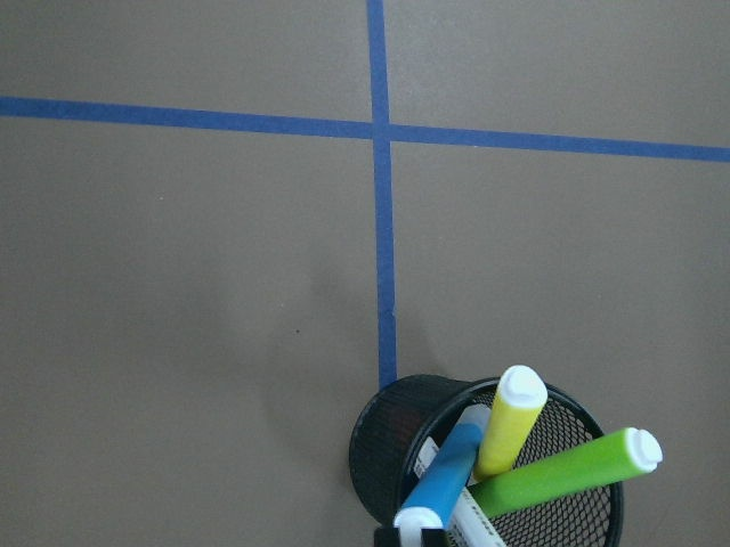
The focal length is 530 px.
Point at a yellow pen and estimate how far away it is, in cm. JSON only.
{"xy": [520, 398], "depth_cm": 17.0}
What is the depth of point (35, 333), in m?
0.25
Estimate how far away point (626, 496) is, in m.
0.30
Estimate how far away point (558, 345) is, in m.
0.31
